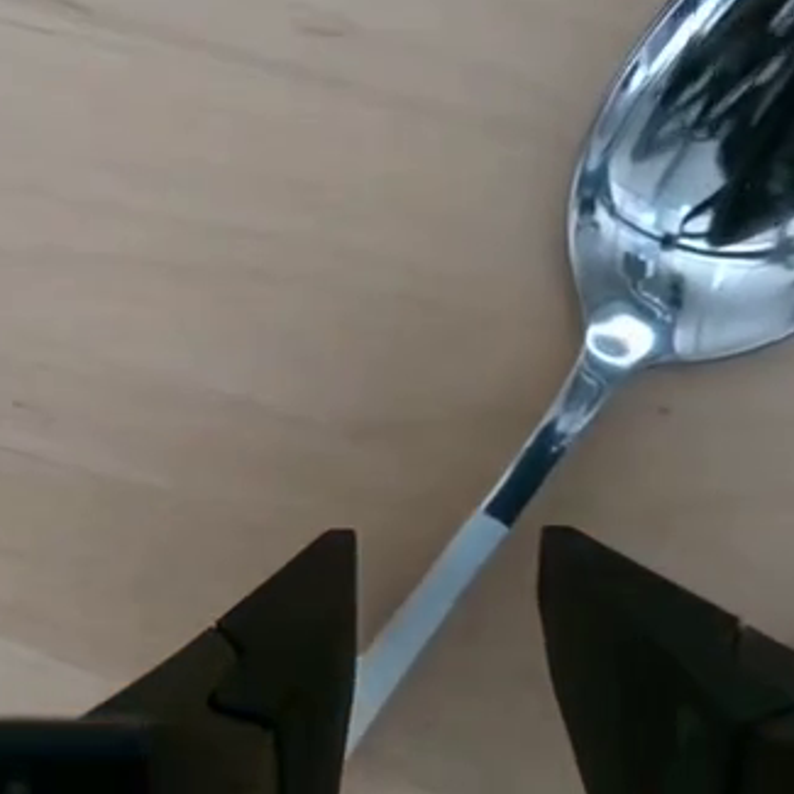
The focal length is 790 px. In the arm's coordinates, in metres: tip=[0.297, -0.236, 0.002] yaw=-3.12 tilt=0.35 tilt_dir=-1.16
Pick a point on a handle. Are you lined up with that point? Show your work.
Handle: pixel (399, 646)
Spot straight below the gripper: (446, 545)
Offset right in the image ≈ -0.007 m
Offset up in the image ≈ -0.016 m
Image right, in the arm's axes = (cos(yaw), sin(yaw)) = (cos(-3.12), sin(-3.12)) = (-1.000, -0.022)
Image up, in the arm's axes = (-sin(yaw), cos(yaw)) = (0.022, -1.000)
Move = offset right × image right + offset up × image up = -0.007 × (-1.000, -0.022) + (-0.016) × (0.022, -1.000) = (0.007, 0.016) m
New position = tip + move = (0.297, -0.236) + (0.007, 0.016) = (0.304, -0.220) m
Distance to move = √(0.007² + 0.016²) = 0.017 m
Lined up (within 0.02 m)? 0.017 < 0.02, so yes
